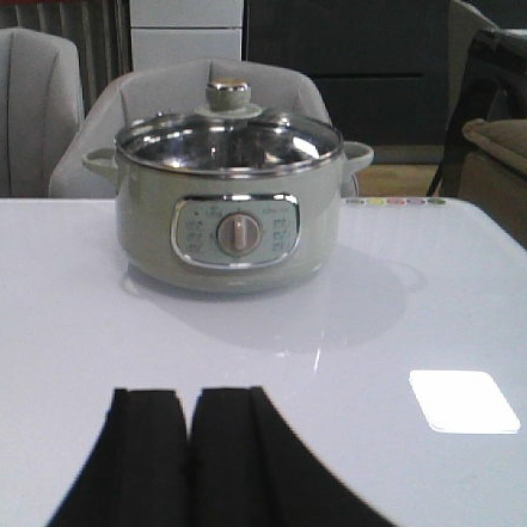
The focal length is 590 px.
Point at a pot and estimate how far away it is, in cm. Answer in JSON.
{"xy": [227, 203], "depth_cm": 52.9}
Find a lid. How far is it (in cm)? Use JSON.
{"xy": [225, 140], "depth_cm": 58.3}
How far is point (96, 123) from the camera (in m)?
0.958
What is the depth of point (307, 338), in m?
0.539
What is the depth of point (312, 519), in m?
0.078
